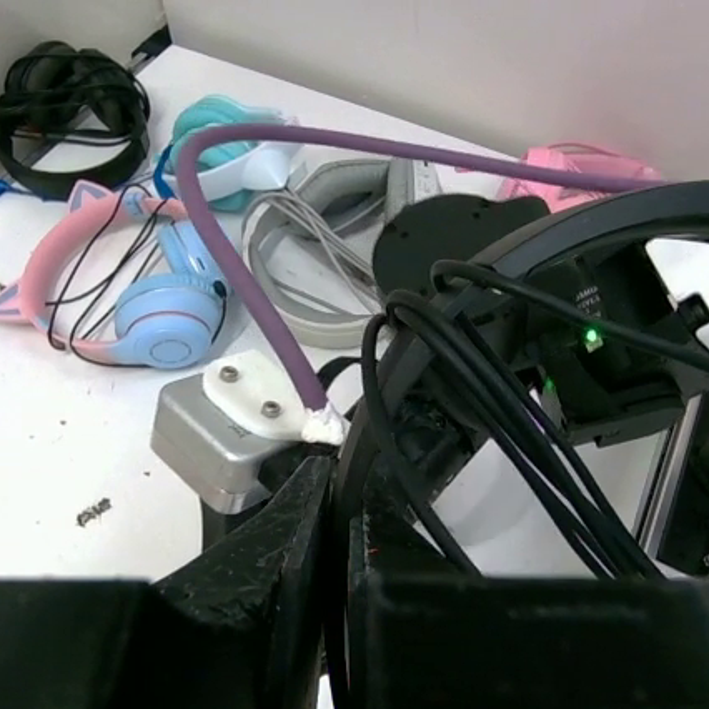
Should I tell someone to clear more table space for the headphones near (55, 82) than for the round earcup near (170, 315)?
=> yes
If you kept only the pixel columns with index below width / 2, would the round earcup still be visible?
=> yes
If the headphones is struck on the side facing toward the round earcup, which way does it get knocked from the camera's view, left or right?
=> left
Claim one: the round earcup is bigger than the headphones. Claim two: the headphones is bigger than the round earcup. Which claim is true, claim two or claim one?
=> claim two
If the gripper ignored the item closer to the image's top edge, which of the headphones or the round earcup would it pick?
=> the round earcup
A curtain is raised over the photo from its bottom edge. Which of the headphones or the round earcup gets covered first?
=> the round earcup
